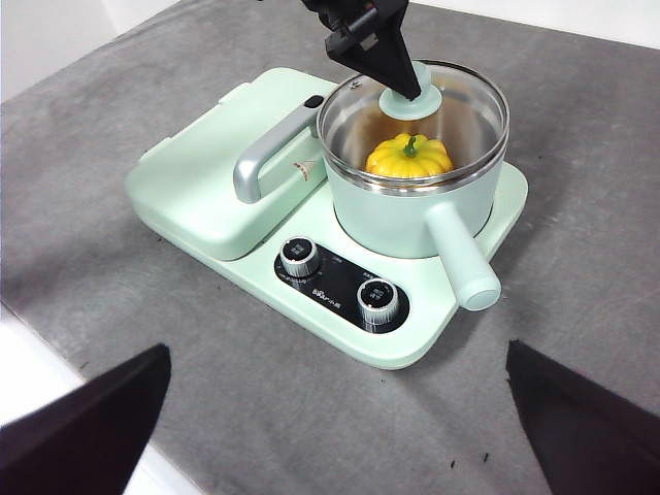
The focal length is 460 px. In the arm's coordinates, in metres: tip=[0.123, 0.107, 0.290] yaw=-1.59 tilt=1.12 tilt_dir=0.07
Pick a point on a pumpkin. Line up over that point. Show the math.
Pumpkin: pixel (410, 158)
Spot straight below the gripper: below the picture
Error right in the picture ≈ 0.040 m
Error up in the picture ≈ 0.283 m
Picture right, in the arm's axes = (cos(yaw), sin(yaw)) = (cos(-1.59), sin(-1.59)) = (-0.019, -1.000)
Picture up, in the arm's axes = (-sin(yaw), cos(yaw)) = (1.000, -0.019)
Move = error right · picture right + error up · picture up = 0.040 · (-0.019, -1.000) + 0.283 · (1.000, -0.019) = (0.282, -0.045) m
Goal = tip + move = (0.123, 0.107) + (0.282, -0.045) = (0.405, 0.062) m
Length of the move = √(0.282² + (-0.045)²) = 0.286 m
Lined up before the move (within 0.02 m)? 0.286 ≥ 0.02, so no
